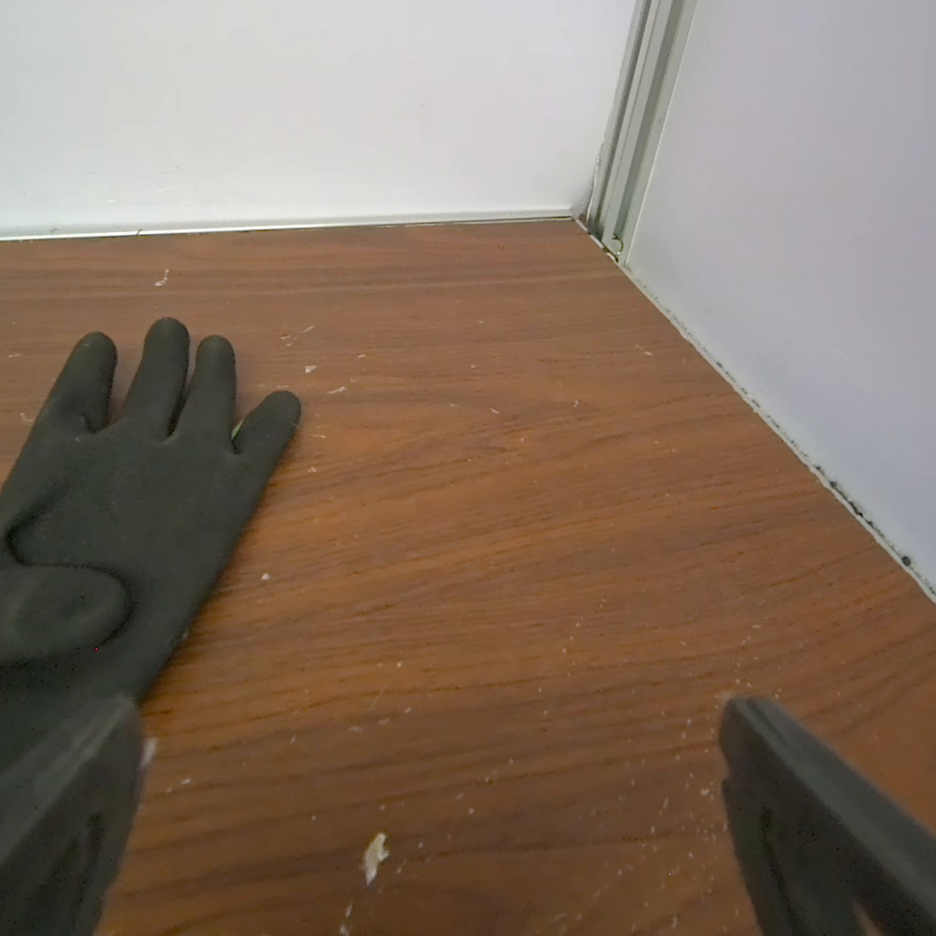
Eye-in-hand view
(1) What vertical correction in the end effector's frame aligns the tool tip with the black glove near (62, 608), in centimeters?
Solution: It's 5.6 centimeters down.
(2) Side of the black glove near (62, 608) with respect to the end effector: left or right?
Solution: For the black glove near (62, 608), it's left.
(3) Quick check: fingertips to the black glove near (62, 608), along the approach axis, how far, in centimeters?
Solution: About 7.9 centimeters, forward only.
